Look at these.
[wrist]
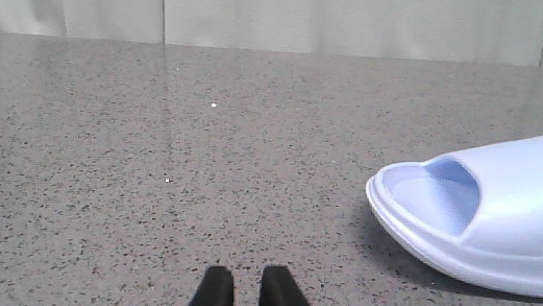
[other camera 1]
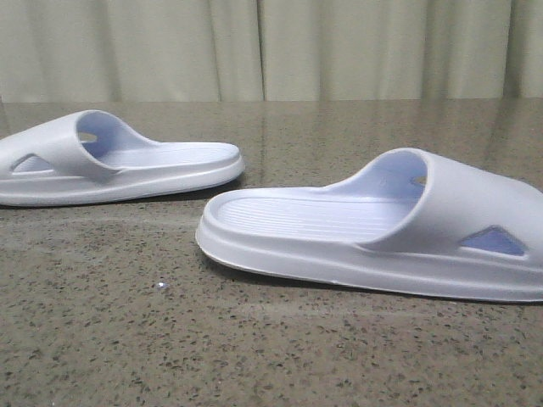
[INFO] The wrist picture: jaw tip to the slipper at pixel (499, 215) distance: 15.9 centimeters
